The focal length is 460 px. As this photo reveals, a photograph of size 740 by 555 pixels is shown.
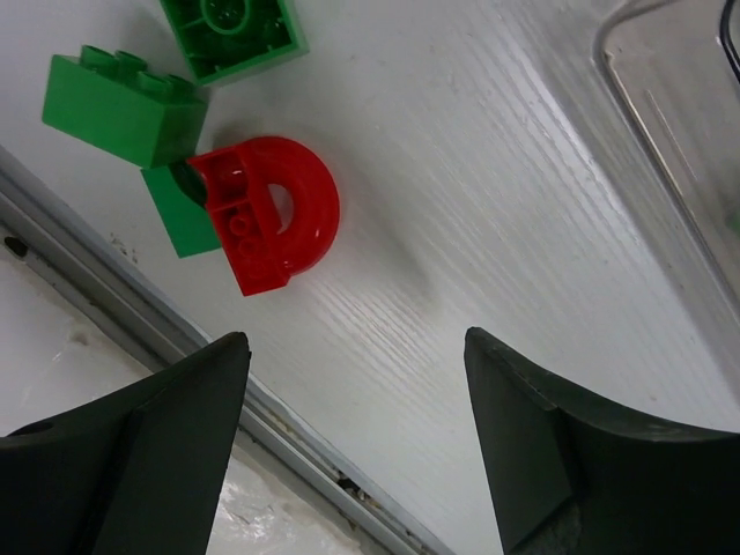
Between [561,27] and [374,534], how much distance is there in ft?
0.757

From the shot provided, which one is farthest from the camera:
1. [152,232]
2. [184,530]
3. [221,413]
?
[152,232]

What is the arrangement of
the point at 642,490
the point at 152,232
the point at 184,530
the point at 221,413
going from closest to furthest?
the point at 642,490
the point at 184,530
the point at 221,413
the point at 152,232

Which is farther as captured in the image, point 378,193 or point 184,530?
point 378,193

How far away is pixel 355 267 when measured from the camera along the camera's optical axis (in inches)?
6.76

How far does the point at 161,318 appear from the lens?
185 millimetres

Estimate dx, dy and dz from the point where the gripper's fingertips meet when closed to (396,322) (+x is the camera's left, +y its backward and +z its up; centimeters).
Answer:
(-1.4, -3.1, 0.3)

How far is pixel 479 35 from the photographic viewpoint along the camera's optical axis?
5.49 inches

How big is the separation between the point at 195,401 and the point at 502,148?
0.121m

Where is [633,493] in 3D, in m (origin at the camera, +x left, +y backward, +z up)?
(-0.031, -0.054, -0.026)

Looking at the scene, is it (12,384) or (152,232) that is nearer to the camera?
(152,232)

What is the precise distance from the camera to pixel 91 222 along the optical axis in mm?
169

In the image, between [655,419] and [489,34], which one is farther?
[489,34]

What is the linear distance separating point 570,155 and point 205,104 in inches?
4.79

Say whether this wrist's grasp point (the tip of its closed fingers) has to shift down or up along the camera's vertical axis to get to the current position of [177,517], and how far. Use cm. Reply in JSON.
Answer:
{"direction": "down", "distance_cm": 3.0}

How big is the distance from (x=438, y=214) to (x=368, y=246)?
2.8cm

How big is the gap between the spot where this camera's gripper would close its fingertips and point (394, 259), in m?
0.037

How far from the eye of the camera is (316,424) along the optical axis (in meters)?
0.202

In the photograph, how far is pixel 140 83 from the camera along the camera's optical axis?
0.125 meters

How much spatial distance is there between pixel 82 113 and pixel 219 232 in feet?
0.160

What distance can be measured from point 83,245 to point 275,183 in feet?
0.274

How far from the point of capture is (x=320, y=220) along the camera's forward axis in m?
0.151

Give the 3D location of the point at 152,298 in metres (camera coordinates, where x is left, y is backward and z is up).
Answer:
(0.088, -0.182, -0.007)

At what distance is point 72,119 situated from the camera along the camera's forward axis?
12.4 centimetres

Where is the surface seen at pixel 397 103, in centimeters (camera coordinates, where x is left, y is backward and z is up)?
(-0.8, -14.8, 5.8)

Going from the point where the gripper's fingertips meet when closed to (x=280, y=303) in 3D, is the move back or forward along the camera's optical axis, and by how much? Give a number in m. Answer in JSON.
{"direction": "forward", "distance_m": 0.030}

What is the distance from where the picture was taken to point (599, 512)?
62 mm
